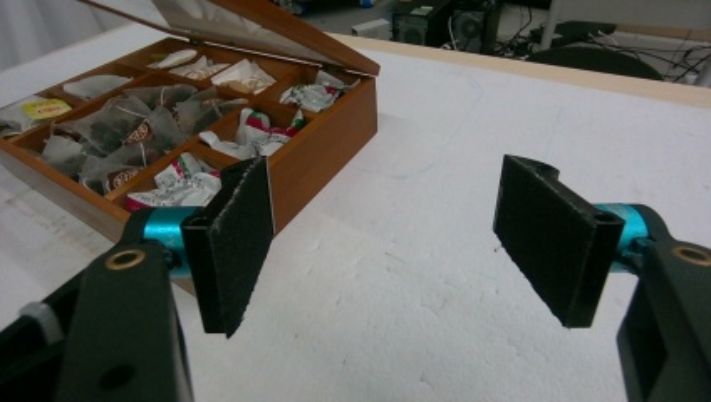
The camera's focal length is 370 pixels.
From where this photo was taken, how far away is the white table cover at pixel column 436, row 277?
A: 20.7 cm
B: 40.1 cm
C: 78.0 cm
A
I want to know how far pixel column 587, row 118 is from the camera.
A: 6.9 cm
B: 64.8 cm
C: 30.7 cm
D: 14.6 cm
C
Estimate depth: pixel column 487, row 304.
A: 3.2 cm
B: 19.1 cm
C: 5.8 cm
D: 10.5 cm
B
